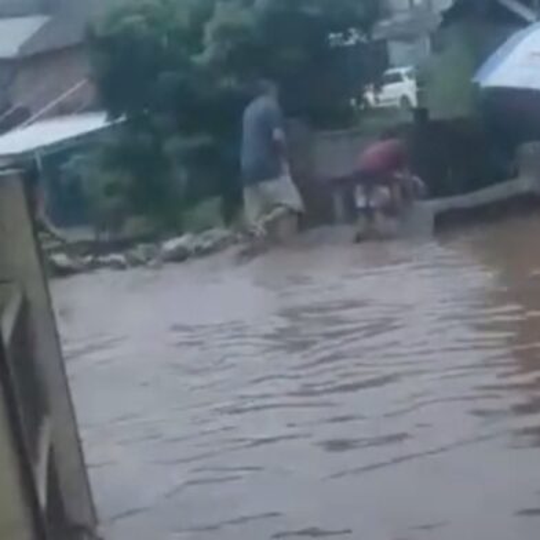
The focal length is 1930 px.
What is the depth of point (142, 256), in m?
18.336
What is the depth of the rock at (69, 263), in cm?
1807.8
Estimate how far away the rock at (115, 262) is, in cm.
1823.4
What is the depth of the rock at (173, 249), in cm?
1804.7
